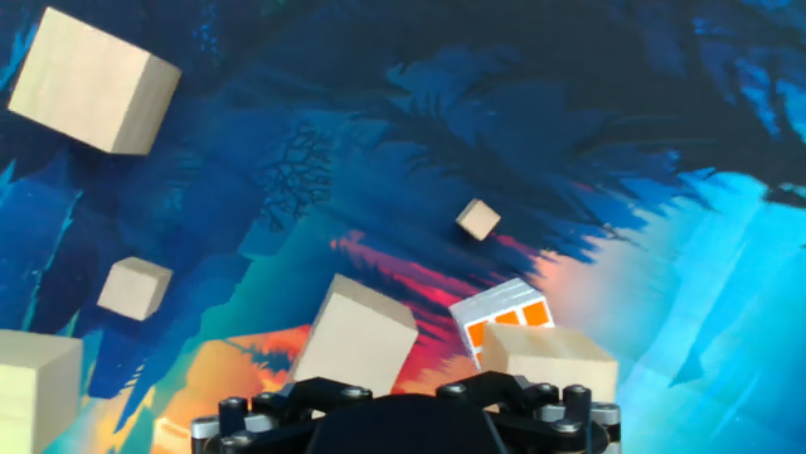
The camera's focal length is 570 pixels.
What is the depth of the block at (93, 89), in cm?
32.2
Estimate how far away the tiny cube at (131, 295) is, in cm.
37.0
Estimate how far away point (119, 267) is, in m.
0.363
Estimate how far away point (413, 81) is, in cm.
39.2
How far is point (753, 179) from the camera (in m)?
0.423
